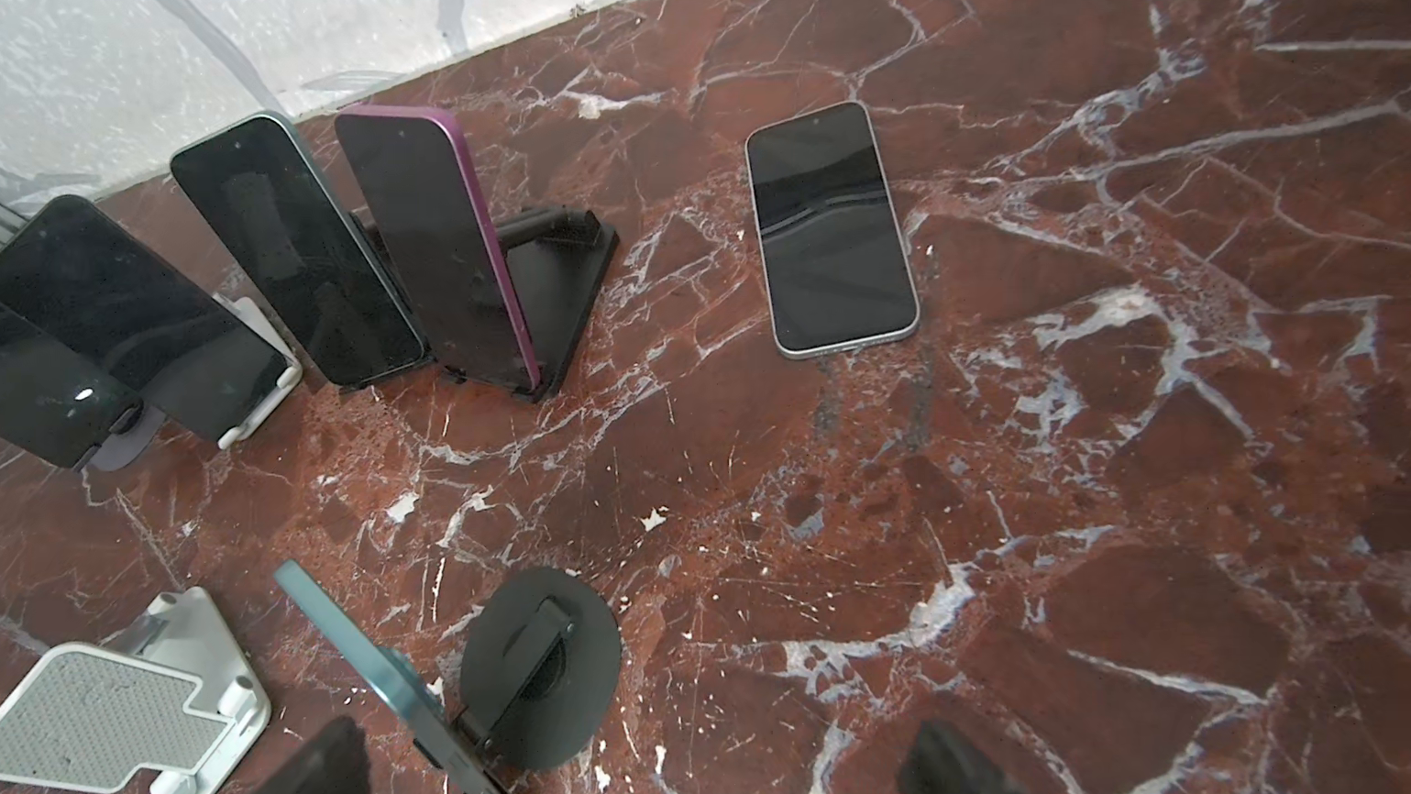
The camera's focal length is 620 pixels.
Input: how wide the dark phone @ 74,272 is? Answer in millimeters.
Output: 70 millimeters.
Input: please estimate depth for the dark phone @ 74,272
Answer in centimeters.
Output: 35.8 centimeters.
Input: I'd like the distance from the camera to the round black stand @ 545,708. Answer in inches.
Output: 11.7 inches.
